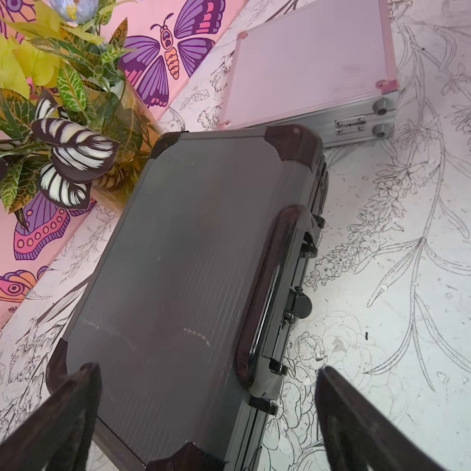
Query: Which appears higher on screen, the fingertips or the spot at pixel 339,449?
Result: In the 2D image, the fingertips appear higher than the spot at pixel 339,449.
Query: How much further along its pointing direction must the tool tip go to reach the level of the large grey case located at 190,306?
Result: 12 centimeters in the pointing direction.
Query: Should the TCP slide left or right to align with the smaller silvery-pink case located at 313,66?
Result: Should be right.
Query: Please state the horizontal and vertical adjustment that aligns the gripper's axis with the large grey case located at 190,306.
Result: You'd move 2 centimeters to the left and 7 centimeters down.
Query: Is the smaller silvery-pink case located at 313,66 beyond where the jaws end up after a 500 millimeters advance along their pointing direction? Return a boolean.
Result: false
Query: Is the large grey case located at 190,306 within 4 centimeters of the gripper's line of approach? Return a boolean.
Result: false
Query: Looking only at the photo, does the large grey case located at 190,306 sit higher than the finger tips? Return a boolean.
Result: True.
